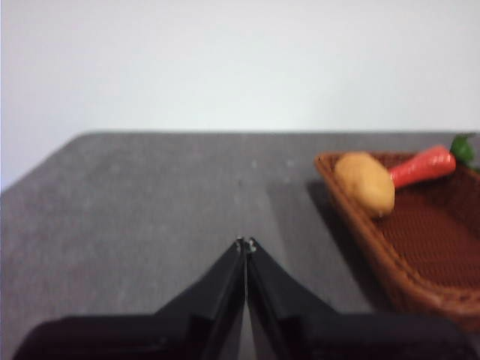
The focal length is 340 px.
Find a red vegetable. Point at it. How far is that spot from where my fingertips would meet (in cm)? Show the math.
Where the fingertips would meet: pixel (245, 249), depth ≈ 13.3 cm
Red vegetable: pixel (424, 164), depth ≈ 44.3 cm
Ahead = object depth − fingertip depth = 44.3 − 13.3 = 31.0 cm
Right of the fingertips ≈ 23.2 cm
Down from the fingertips ≈ -4.7 cm
Distance = √(ahead² + right² + down²) = √(31.0² + 23.2² + (-4.7)²) = 39.0 cm
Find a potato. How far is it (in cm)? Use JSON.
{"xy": [365, 183], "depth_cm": 38.8}
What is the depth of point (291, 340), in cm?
6.2
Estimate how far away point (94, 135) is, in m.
0.727
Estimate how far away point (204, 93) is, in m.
0.716
